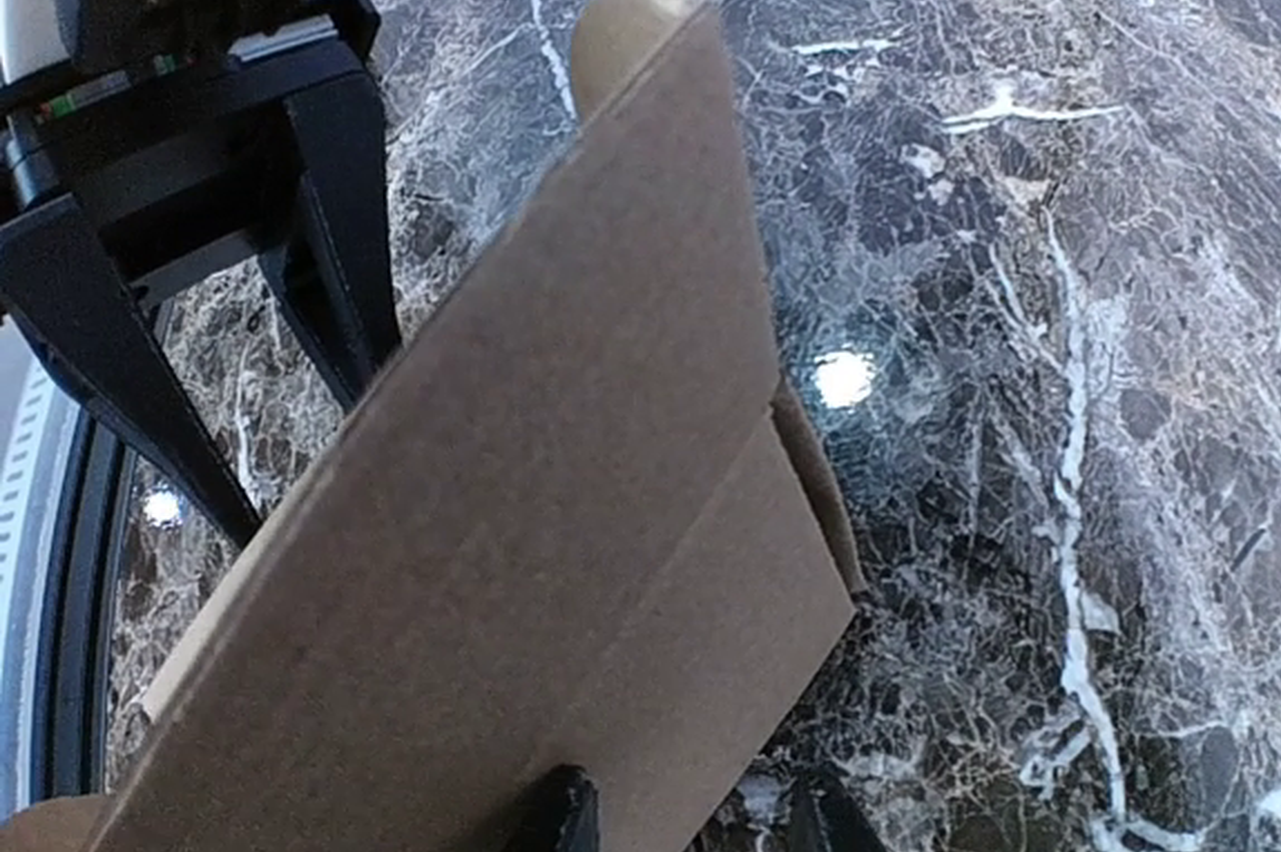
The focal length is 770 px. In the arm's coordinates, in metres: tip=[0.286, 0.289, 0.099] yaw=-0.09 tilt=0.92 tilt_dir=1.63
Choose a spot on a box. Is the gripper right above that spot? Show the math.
Box: pixel (563, 549)
Going straight down, the gripper lands at: (768, 782)
Error right in the picture: about -0.006 m
Error up in the picture: about 0.027 m
Picture right, in the arm's axes = (cos(yaw), sin(yaw)) = (cos(-0.09), sin(-0.09)) = (0.996, -0.090)
Picture up, in the arm's axes = (-sin(yaw), cos(yaw)) = (0.090, 0.996)
Move = error right * picture right + error up * picture up = -0.006 * (0.996, -0.090) + 0.027 * (0.090, 0.996) = (-0.004, 0.027) m
Target = tip + move = (0.286, 0.289) + (-0.004, 0.027) = (0.282, 0.316) m
Distance to move = sqrt((-0.004)^2 + 0.027^2) = 0.027 m
Lined up (within 0.02 m)? 0.027 >= 0.02, so no
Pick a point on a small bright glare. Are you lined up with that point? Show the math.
Small bright glare: pixel (840, 371)
Going straight down, the gripper lands at: (768, 782)
Error right in the picture: about 0.024 m
Error up in the picture: about 0.112 m
Picture right, in the arm's axes = (cos(yaw), sin(yaw)) = (cos(-0.09), sin(-0.09)) = (0.996, -0.090)
Picture up, in the arm's axes = (-sin(yaw), cos(yaw)) = (0.090, 0.996)
Move = error right * picture right + error up * picture up = 0.024 * (0.996, -0.090) + 0.112 * (0.090, 0.996) = (0.034, 0.109) m
Target = tip + move = (0.286, 0.289) + (0.034, 0.109) = (0.320, 0.398) m
Distance to move = sqrt(0.034^2 + 0.109^2) = 0.114 m
Lined up (within 0.02 m)? 0.114 >= 0.02, so no
